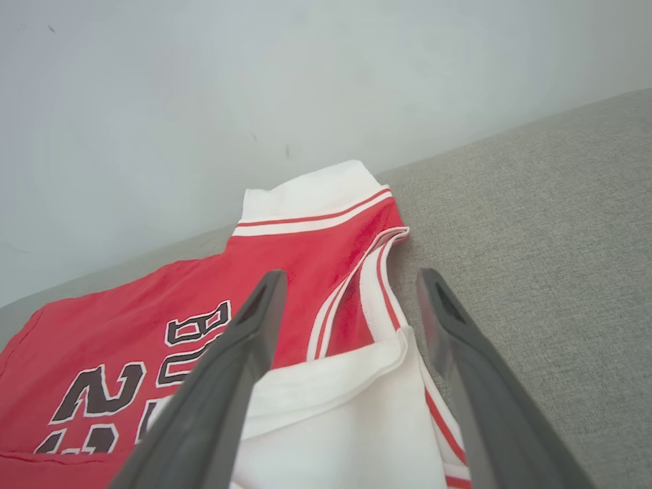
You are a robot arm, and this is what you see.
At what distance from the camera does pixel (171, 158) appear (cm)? Maybe 47.5 centimeters.
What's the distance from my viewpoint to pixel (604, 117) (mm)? Depth: 250 millimeters.
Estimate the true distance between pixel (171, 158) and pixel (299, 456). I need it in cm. My estimate is 44.0 centimeters.
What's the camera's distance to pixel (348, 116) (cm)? Pixel (348, 116) sits about 41.8 centimeters away.
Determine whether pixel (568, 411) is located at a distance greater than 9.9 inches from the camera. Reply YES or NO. NO
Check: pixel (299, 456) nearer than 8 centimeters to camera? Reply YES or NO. NO
